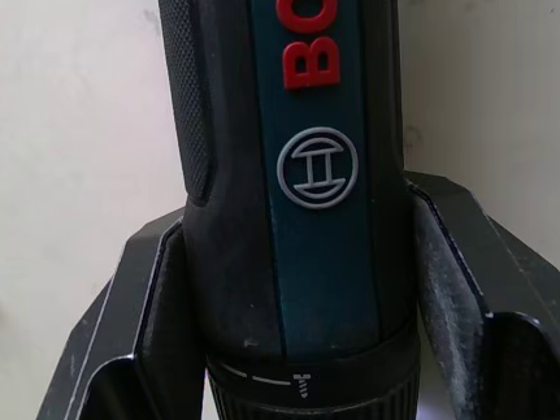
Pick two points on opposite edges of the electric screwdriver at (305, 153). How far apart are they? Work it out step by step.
True size ≈ 3.2 cm
Opposite edges: (182, 161), (400, 147)
Apparent size = √((400 - 182)² + (161 - 147)²) = 218 px
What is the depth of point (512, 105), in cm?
8.7
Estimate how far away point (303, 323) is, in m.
0.075
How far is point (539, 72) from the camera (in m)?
0.084
